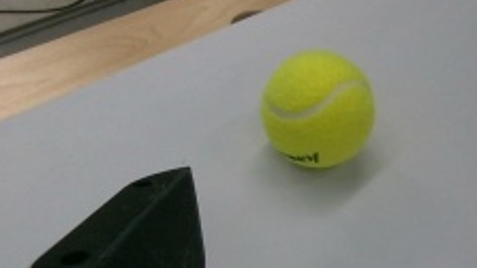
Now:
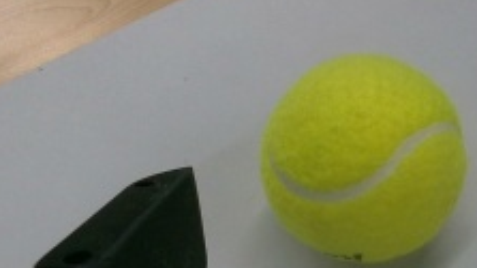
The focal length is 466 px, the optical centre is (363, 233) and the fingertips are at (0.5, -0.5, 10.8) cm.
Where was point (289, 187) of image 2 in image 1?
[278, 114]
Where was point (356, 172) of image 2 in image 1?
[312, 100]
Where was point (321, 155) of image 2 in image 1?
[295, 93]
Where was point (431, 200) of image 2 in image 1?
[353, 119]
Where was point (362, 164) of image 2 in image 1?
[315, 96]
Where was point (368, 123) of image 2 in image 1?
[319, 77]
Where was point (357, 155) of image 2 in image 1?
[313, 92]
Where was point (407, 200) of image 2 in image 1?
[340, 117]
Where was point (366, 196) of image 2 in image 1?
[318, 113]
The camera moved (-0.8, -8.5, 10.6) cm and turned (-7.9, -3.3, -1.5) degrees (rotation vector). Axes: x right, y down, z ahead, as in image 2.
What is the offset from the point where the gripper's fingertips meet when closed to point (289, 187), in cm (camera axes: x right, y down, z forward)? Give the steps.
In image 1: (278, 114)
Lens distortion: small
Corrected for the turn = (278, 114) rotated by (7.9, 3.3, 1.5) degrees = (306, 42)
Parallax in y = 42 − 187 = -145 px
Pixels from centre = 42 − 233 = -191 px
Depth = (focal length × move down − pixels from centre × move ahead) ÷ parallax = (466 × (-8.5) − (-191) × 10.6) ÷ (-145) = (-3961 − (-2024.6)) ÷ (-145) = -1936.4 ÷ (-145) = 13.4 cm
Right of the camera = (x − centre x) × depth ÷ focal length = (289 − 363) × 13.4 ÷ 466 = -2.1 cm
Down from the camera = (y − centre y) × depth ÷ focal length = (187 − 233) × 13.4 ÷ 466 = -1.3 cm
Offset = (right, down, depth) − fingertips = (-2.1, -1.3, 13.4) − (0.5, -0.5, 10.8) = (-2.6, -0.8, 2.6) cm
If I closed now, would that point be between the fingertips? no
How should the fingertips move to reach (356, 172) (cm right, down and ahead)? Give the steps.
In image 1: (312, 100)
Lens distortion: small
Corrected for the turn = (312, 100) rotated by (7.9, 3.3, 1.5) degrees = (342, 27)
Parallax in y = 27 − 172 = -145 px
Pixels from centre = 27 − 233 = -206 px
Depth = (focal length × move down − pixels from centre × move ahead) ÷ parallax = (466 × (-8.5) − (-206) × 10.6) ÷ (-145) = (-3961 − (-2183.6)) ÷ (-145) = -1777.4 ÷ (-145) = 12.3 cm
Right of the camera = (x − centre x) × depth ÷ focal length = (356 − 363) × 12.3 ÷ 466 = -0.2 cm
Down from the camera = (y − centre y) × depth ÷ focal length = (172 − 233) × 12.3 ÷ 466 = -1.6 cm
Offset = (right, down, depth) − fingertips = (-0.2, -1.6, 12.3) − (0.5, -0.5, 10.8) = (-0.7, -1.1, 1.5) cm
If I closed now, would that point be between the fingertips? no
